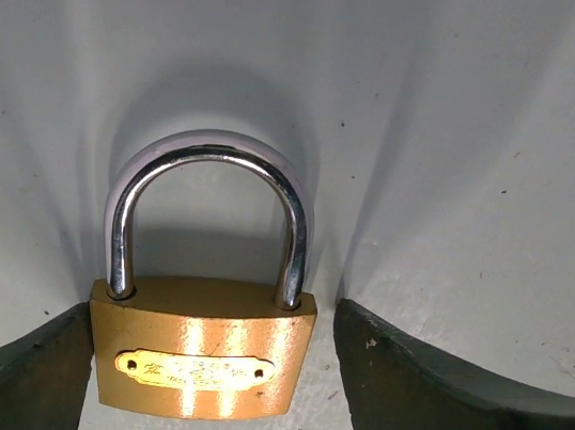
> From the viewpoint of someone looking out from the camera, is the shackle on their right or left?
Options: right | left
left
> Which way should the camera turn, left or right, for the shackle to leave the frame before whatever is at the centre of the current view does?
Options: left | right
right
